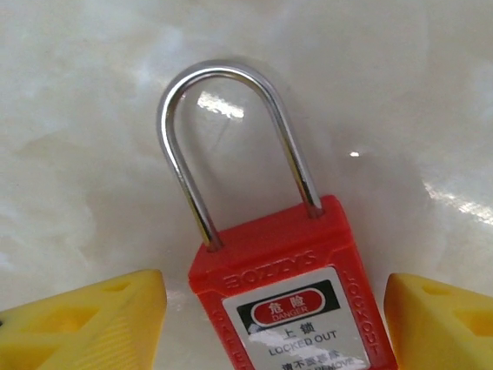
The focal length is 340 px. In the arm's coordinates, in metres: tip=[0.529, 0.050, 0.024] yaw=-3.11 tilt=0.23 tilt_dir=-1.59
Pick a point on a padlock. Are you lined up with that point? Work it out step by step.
Padlock: pixel (279, 282)
Where the gripper would land: (275, 288)
Offset right in the image ≈ 0.000 m
Offset up in the image ≈ 0.010 m
Image right, in the arm's axes = (cos(yaw), sin(yaw)) = (cos(-3.11), sin(-3.11)) = (-1.000, -0.032)
Image up, in the arm's axes = (-sin(yaw), cos(yaw)) = (0.032, -1.000)
Move = offset right × image right + offset up × image up = 0.000 × (-1.000, -0.032) + 0.010 × (0.032, -1.000) = (0.000, -0.010) m
New position = tip + move = (0.529, 0.050) + (0.000, -0.010) = (0.529, 0.040) m
Length of the move = √(0.000² + (-0.010)²) = 0.010 m
Lined up (within 0.02 m)? 0.010 < 0.02, so yes
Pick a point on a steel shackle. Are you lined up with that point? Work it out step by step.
Steel shackle: pixel (205, 70)
Where the gripper would land: (275, 288)
Offset right in the image ≈ -0.017 m
Offset up in the image ≈ 0.058 m
Image right, in the arm's axes = (cos(yaw), sin(yaw)) = (cos(-3.11), sin(-3.11)) = (-1.000, -0.032)
Image up, in the arm's axes = (-sin(yaw), cos(yaw)) = (0.032, -1.000)
Move = offset right × image right + offset up × image up = -0.017 × (-1.000, -0.032) + 0.058 × (0.032, -1.000) = (0.019, -0.057) m
New position = tip + move = (0.529, 0.050) + (0.019, -0.057) = (0.548, -0.007) m
Length of the move = √(0.019² + (-0.057)²) = 0.060 m
Lined up (within 0.02 m)? 0.060 ≥ 0.02, so no
